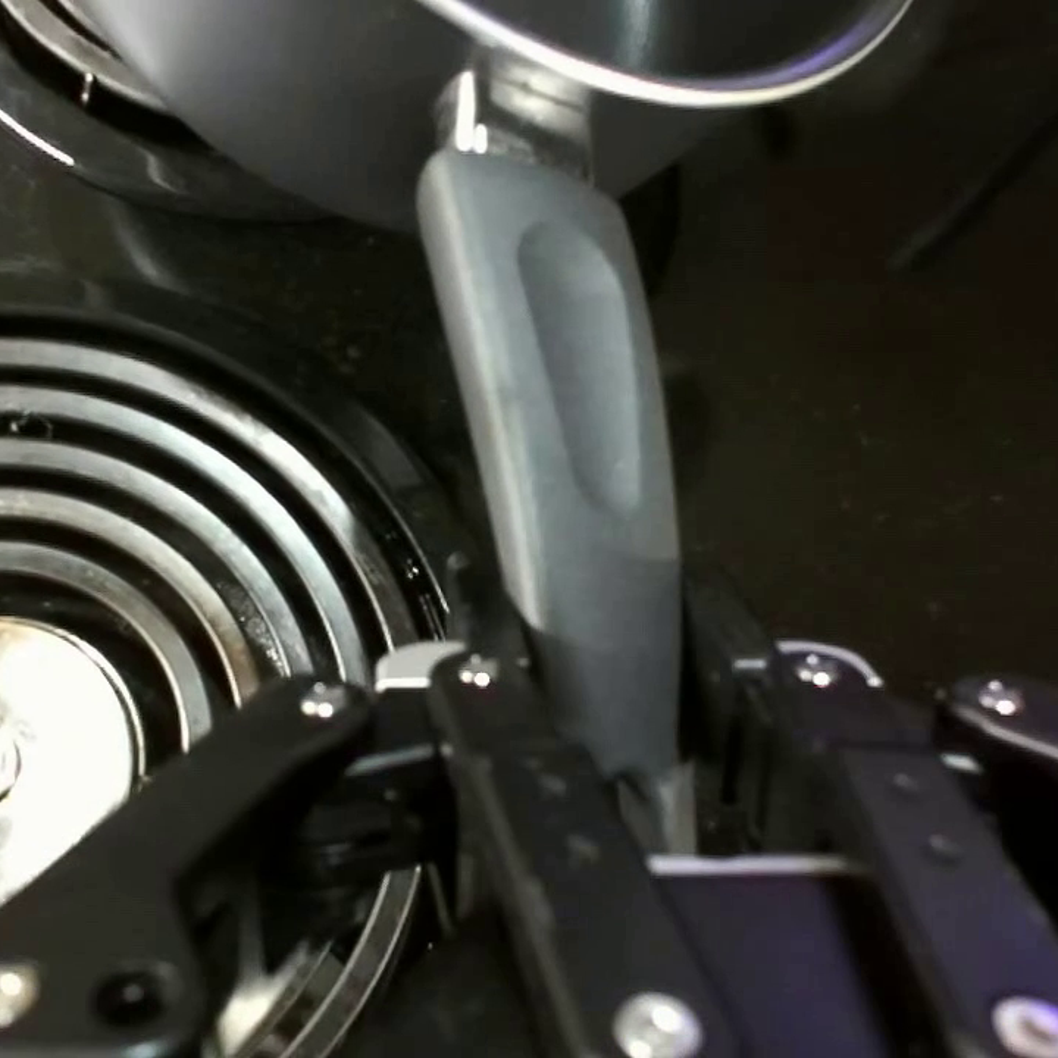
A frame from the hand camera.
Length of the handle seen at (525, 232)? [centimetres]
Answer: 9.8 cm
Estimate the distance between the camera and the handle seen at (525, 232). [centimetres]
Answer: 16.8 cm
